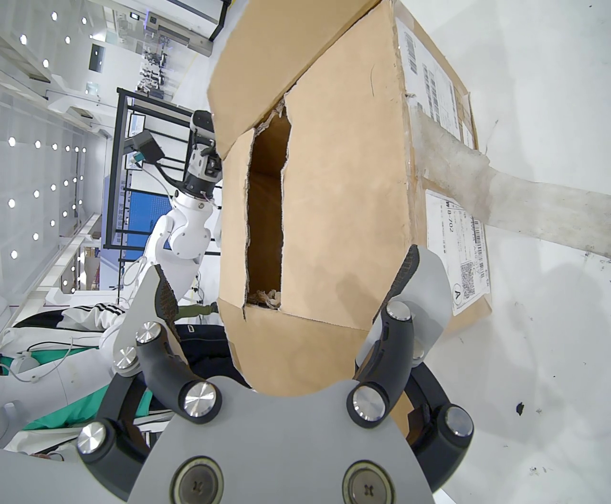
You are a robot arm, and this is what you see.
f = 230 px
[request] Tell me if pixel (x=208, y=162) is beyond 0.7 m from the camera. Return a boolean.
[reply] False
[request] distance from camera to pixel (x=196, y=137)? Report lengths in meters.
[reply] 0.44 m
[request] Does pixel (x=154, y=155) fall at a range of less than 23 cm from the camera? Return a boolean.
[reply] False
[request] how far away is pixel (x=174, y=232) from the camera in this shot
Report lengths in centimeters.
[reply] 45 cm
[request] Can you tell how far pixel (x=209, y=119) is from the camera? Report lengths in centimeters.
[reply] 45 cm
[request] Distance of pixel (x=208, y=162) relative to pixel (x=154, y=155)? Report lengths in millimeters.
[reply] 84 mm
